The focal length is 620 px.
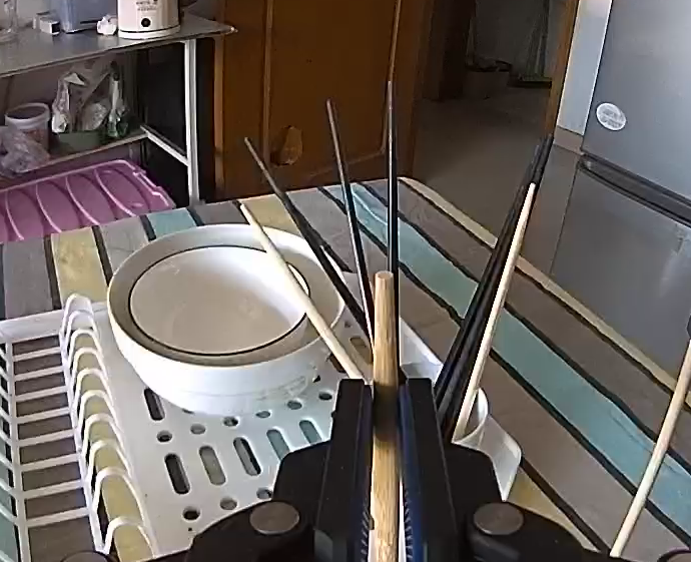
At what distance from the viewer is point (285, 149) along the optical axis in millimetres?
1827

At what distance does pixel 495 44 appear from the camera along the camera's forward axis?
367.5cm

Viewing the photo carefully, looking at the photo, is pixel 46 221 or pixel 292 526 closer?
pixel 292 526

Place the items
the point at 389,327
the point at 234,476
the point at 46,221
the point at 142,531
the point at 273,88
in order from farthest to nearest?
the point at 273,88
the point at 46,221
the point at 234,476
the point at 142,531
the point at 389,327

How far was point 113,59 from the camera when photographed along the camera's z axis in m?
1.499

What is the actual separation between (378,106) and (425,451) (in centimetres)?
201.0

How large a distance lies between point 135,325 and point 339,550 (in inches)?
12.15

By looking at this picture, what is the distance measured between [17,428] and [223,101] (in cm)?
136.4

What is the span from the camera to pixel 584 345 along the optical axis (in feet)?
1.586

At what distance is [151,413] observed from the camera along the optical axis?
39.9cm

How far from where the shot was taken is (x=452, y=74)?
3.458 m

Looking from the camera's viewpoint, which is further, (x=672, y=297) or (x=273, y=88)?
(x=273, y=88)

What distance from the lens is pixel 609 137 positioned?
100.5cm

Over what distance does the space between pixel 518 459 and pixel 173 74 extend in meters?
1.463

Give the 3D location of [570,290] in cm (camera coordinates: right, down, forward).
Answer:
(45.0, 2.2, 117.9)

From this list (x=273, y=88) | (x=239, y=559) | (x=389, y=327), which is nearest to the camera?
(x=239, y=559)

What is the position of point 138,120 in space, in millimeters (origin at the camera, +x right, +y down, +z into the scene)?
(-612, -458, 1690)

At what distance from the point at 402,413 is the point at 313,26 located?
1.723m

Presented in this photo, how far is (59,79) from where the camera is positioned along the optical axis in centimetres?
139.7

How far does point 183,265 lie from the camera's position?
422mm

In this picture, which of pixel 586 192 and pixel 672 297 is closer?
pixel 672 297

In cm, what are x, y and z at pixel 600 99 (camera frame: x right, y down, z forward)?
(45.2, -32.0, 99.5)

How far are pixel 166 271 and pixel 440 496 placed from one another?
357 mm
